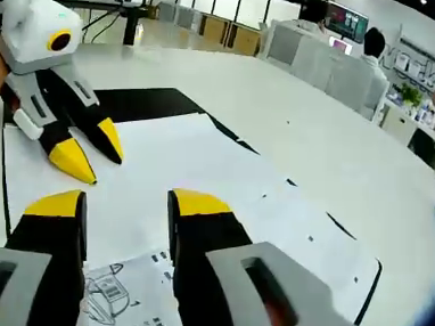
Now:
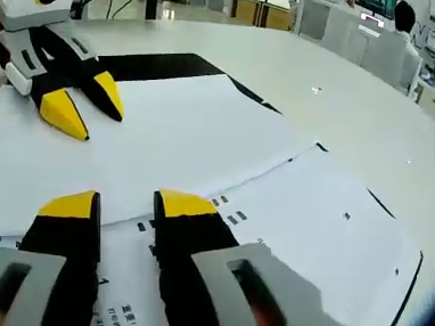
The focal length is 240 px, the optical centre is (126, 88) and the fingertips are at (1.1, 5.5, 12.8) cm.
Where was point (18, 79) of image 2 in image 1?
[29, 126]
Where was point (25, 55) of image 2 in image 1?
[34, 101]
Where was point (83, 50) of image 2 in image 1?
[86, 95]
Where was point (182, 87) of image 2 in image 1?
[170, 127]
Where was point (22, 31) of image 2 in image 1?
[29, 74]
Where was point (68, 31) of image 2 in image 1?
[71, 73]
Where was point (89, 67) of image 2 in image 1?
[92, 113]
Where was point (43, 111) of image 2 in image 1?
[54, 157]
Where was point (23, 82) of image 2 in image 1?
[34, 130]
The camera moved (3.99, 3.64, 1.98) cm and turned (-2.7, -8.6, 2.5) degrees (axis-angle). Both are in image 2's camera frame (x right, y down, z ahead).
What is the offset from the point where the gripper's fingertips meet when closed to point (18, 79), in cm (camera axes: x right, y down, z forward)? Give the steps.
Match in image 1: (29, 126)
Lens distortion: small
Corrected for the turn = (29, 126) rotated by (2.7, 8.6, -2.5) degrees = (71, 116)
Disparity in x = 71 - 18 = 53 px
Pixels from centre = 71 - 126 = -55 px
Depth = (focal length * move right - pixels from centre * move ahead) / disparity = (240 * 3.99 - (-55) * 1.98) / 53 = (957.6 - (-108.9)) / 53 = 1066.5 / 53 = 20.1 cm
Right of the camera: about -9.8 cm
Down from the camera: about -0.8 cm
From the fingertips = (right, down, depth) - fingertips = (-9.8, -0.8, 20.1) - (1.1, 5.5, 12.8) = (-10.9, -6.3, 7.3) cm
Would closing now pinch that exact spot? no
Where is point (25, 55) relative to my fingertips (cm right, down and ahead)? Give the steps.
Match in image 1: (34, 101)
Lens distortion: small
Corrected for the turn = (34, 101) rotated by (2.7, 8.6, -2.5) degrees = (74, 92)
Disparity in x = 74 - 25 = 49 px
Pixels from centre = 74 - 126 = -52 px
Depth = (focal length * move right - pixels from centre * move ahead) / disparity = (240 * 3.99 - (-52) * 1.98) / 49 = (957.6 - (-102.96)) / 49 = 1060.56 / 49 = 21.6 cm
Right of the camera: about -9.8 cm
Down from the camera: about -3.2 cm
From the fingertips = (right, down, depth) - fingertips = (-9.8, -3.2, 21.6) - (1.1, 5.5, 12.8) = (-10.9, -8.7, 8.8) cm
Would closing now pinch that exact spot? no
